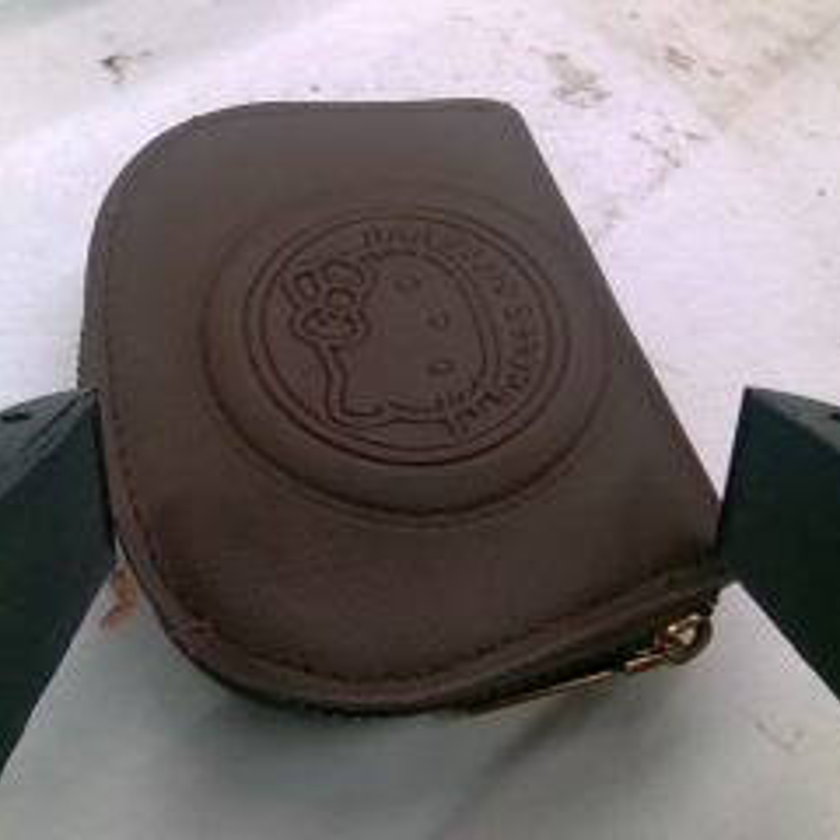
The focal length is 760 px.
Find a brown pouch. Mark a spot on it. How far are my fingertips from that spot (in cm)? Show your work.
Where the fingertips would meet: at (411, 470), depth ≈ 11.4 cm
Brown pouch: at (414, 498), depth ≈ 10.4 cm
Forward = object depth - fingertip depth = 10.4 - 11.4 = -1.0 cm
Right of the fingertips ≈ 0.0 cm
Down from the fingertips ≈ 0.3 cm
Distance = √(forward² + right² + down²) = √((-1.0)² + 0.0² + 0.3²) = 1.0 cm
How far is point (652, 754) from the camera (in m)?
0.11
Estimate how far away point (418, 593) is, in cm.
9.8
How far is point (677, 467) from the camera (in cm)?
11.0
